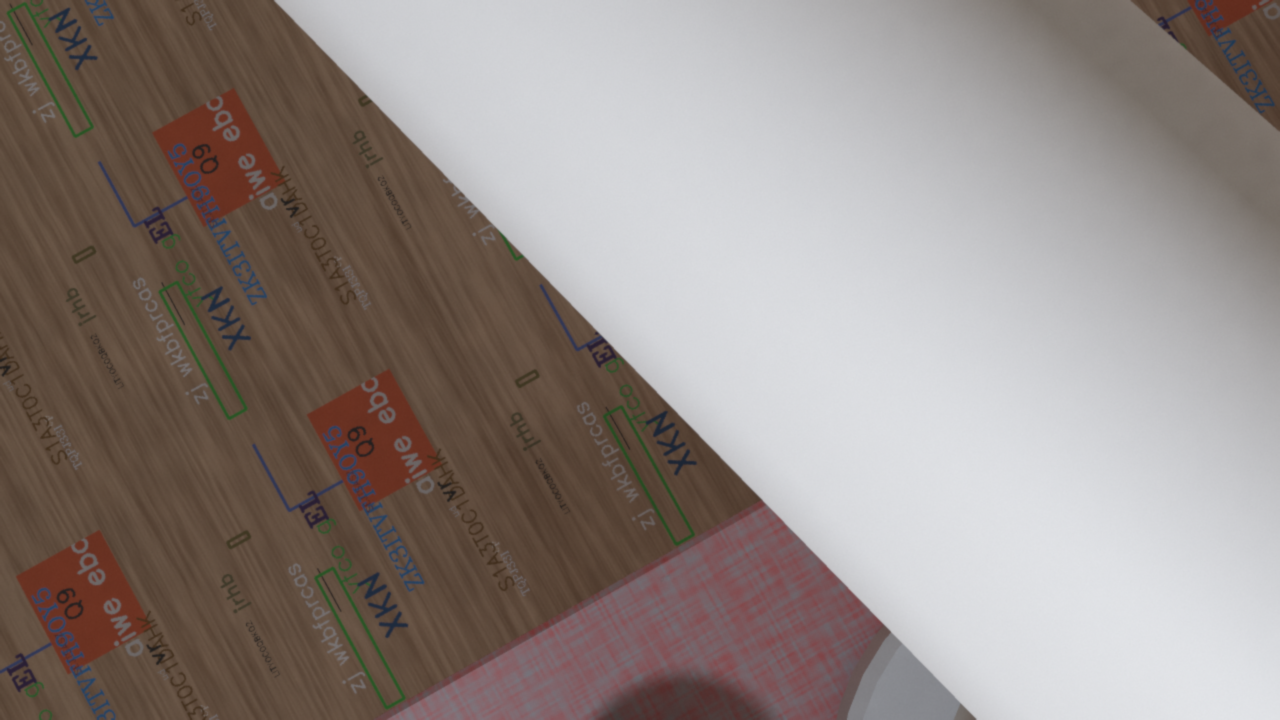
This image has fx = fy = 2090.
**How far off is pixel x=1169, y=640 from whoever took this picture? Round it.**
about 0.2 meters

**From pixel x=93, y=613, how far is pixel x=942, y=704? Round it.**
about 1.0 meters

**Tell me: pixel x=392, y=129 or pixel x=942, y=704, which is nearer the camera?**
pixel x=942, y=704

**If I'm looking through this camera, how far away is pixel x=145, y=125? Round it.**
about 1.5 meters

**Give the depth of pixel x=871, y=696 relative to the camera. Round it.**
about 0.6 meters

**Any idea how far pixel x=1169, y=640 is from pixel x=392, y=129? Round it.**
about 1.3 meters

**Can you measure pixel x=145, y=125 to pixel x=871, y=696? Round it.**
about 1.0 meters

